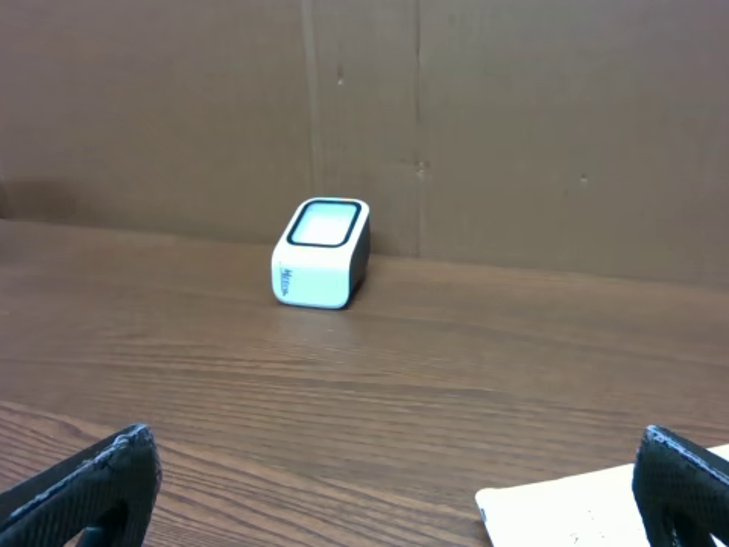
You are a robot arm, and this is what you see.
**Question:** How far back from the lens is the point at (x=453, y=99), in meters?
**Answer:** 0.566 meters

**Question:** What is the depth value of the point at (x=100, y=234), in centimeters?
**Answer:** 80.8 centimeters

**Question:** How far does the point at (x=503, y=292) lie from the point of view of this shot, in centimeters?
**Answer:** 55.5 centimeters

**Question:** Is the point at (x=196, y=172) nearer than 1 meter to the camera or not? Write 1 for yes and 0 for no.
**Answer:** 1

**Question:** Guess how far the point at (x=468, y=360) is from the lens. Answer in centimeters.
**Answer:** 44.2 centimeters

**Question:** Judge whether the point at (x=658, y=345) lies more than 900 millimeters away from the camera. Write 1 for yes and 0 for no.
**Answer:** 0

